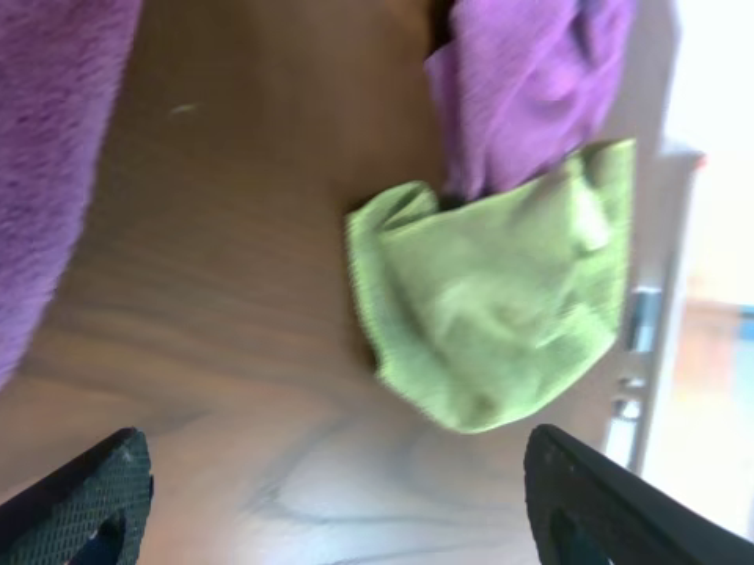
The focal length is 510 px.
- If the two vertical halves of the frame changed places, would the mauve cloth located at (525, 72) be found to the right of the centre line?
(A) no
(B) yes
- (A) no
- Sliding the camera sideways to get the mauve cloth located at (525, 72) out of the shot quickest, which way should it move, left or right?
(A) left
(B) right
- (A) left
